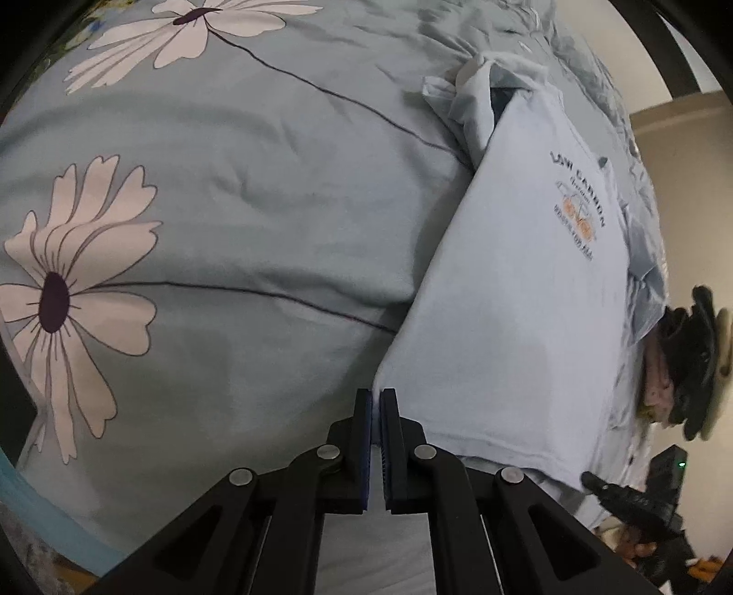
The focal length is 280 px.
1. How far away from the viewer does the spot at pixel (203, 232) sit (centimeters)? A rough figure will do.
10
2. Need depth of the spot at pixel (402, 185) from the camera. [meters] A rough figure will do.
0.14
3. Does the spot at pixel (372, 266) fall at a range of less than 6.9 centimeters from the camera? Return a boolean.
False
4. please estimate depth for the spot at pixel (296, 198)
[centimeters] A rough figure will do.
12
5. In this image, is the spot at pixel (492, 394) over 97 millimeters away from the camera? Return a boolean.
True
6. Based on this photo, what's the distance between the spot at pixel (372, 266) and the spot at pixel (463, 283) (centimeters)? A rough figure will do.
5
